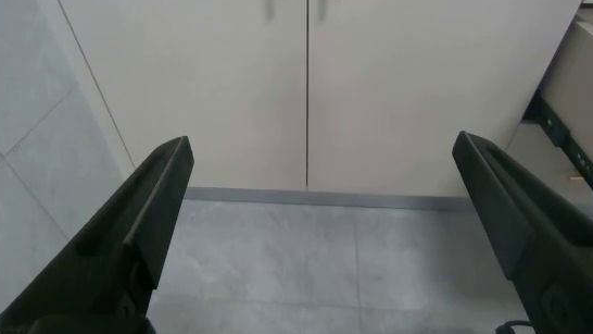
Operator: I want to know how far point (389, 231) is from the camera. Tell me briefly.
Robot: Somewhere near 954 mm.
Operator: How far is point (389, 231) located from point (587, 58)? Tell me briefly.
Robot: ~572 mm
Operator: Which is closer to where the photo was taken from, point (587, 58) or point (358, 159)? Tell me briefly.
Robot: It's point (587, 58).
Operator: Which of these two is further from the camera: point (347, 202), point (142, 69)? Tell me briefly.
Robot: That's point (347, 202).
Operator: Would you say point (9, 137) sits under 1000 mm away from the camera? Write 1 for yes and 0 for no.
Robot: 1
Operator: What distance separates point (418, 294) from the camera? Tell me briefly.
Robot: 834 mm, roughly.
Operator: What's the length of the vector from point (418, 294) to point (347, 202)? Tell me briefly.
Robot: Somewhere around 304 mm.
